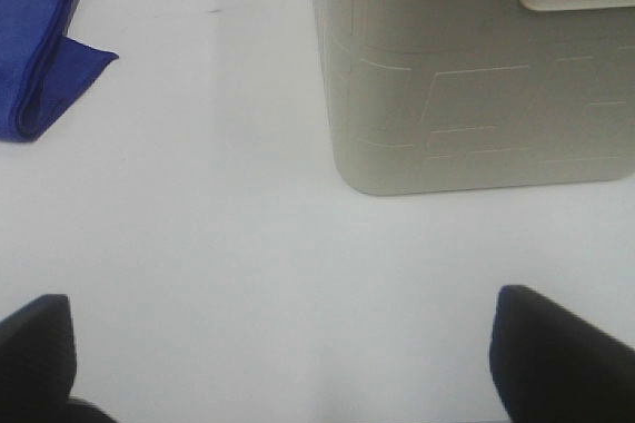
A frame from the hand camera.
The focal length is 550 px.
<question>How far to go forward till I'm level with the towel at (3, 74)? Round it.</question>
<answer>About 14 in.</answer>
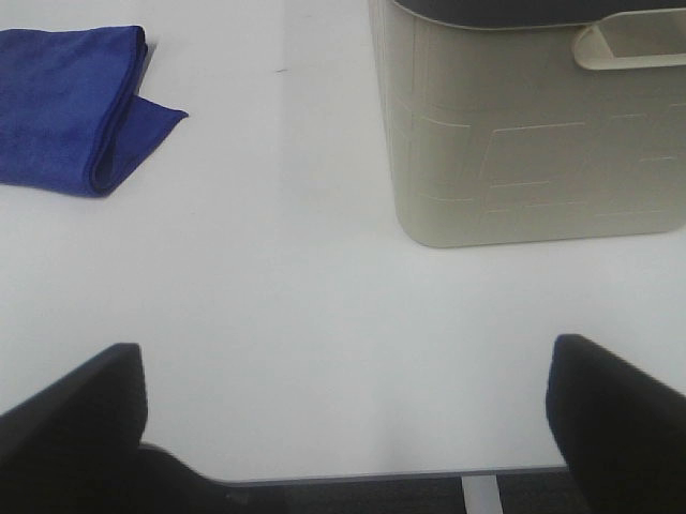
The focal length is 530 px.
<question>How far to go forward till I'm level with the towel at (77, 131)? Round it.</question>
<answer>About 14 in.</answer>
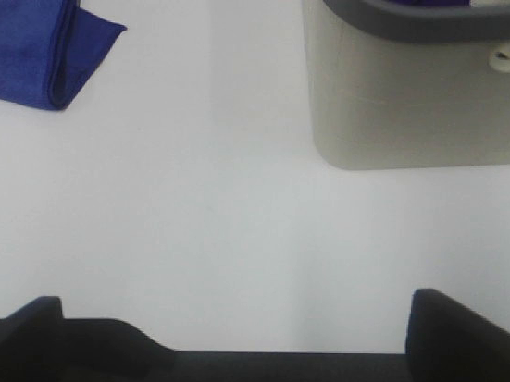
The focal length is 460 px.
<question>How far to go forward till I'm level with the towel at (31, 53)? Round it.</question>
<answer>About 14 in.</answer>
